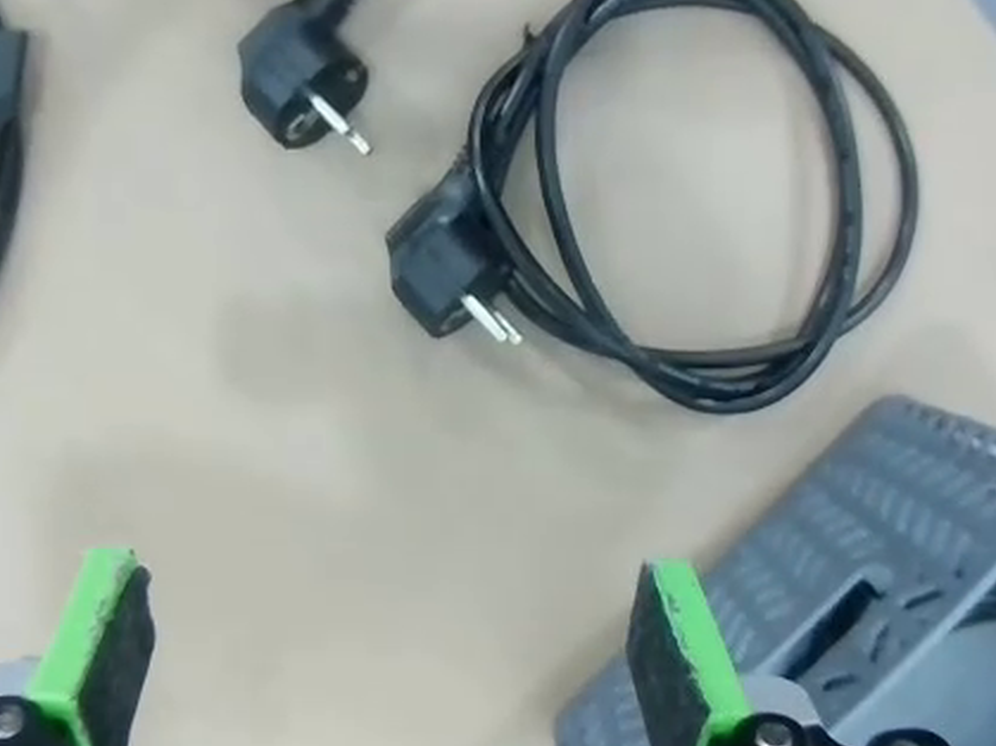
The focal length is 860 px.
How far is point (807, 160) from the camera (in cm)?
29.2
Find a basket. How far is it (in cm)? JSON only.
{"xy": [930, 504], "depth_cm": 23.4}
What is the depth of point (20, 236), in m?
0.284
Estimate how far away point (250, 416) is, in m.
0.300
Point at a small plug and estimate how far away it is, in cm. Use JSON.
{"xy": [448, 267], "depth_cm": 26.3}
